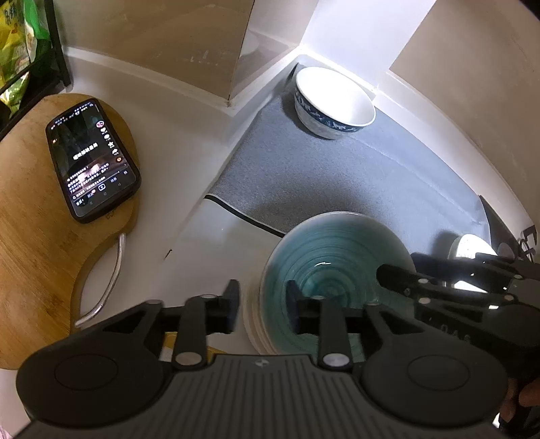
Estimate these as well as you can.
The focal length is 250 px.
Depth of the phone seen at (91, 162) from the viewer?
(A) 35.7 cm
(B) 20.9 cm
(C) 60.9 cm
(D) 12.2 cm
B
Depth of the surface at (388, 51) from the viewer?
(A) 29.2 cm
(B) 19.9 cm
A
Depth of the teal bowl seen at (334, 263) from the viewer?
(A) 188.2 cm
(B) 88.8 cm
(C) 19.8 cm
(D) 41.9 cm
C
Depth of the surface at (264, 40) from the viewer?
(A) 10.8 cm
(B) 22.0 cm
B
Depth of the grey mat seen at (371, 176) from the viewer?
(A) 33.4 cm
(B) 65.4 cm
A
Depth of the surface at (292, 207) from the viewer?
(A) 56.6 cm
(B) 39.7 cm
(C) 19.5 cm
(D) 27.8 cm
D
